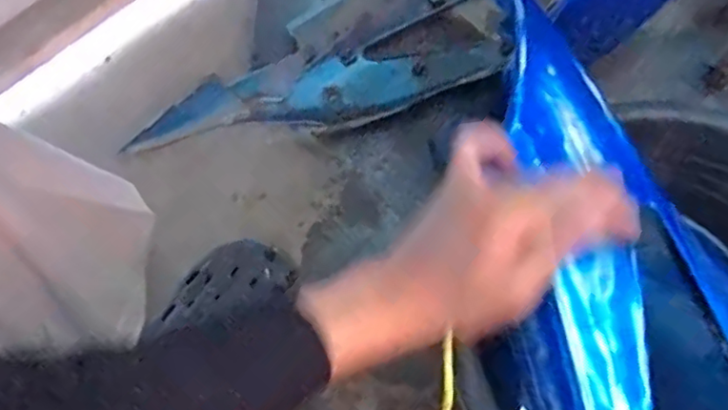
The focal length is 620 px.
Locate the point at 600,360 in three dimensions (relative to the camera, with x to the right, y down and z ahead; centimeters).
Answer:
(13.7, 9.0, 35.7)

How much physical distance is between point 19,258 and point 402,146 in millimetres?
450

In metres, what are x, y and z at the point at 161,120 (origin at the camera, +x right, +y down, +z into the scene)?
(-0.237, -0.099, 0.725)

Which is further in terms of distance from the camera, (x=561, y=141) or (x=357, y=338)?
(x=561, y=141)

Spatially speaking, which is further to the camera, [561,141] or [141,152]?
[141,152]

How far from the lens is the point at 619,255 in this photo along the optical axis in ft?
1.227

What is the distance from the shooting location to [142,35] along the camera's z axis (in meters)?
0.806

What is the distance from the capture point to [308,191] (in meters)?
0.735

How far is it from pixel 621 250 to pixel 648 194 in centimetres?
5.7

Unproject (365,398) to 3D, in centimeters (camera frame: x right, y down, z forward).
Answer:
(0.1, 20.2, 64.8)

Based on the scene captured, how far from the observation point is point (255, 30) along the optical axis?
80.1 centimetres

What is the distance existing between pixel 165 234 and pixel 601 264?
18.70 inches

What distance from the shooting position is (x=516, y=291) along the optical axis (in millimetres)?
353

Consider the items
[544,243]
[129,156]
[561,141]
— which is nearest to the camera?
[544,243]

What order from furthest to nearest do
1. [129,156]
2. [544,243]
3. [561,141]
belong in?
1. [129,156]
2. [561,141]
3. [544,243]

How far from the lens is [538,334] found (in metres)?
0.379

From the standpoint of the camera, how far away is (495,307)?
0.361m

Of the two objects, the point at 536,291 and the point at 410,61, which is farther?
the point at 410,61

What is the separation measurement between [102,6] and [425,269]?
547 mm

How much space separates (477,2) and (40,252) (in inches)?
22.13

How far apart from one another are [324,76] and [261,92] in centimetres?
8.0

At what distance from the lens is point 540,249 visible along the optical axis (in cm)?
34.8

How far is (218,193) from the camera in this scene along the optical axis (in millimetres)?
715
